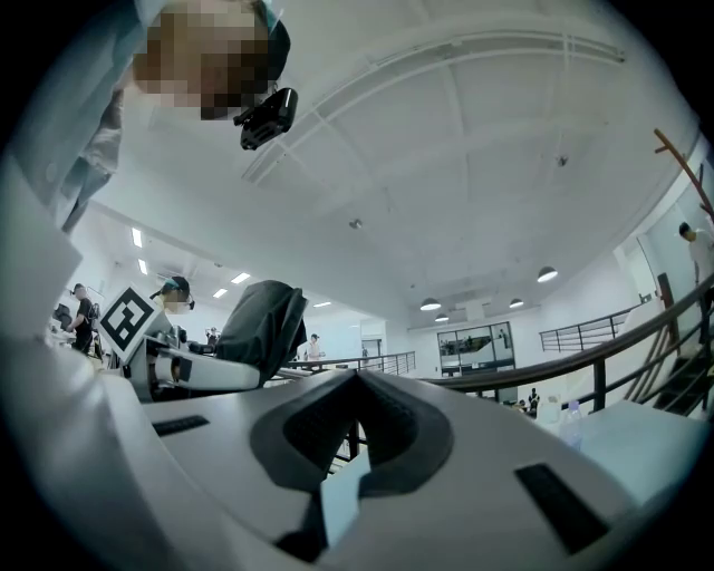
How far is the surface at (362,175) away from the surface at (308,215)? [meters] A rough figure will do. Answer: 1.23 meters
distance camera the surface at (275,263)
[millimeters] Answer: 2359 millimeters
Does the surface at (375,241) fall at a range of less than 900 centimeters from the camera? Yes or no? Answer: Yes
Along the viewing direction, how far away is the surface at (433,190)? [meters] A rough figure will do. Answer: 2.54 meters
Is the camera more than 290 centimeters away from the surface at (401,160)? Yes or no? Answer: No
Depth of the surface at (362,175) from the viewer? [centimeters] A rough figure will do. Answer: 233 centimeters
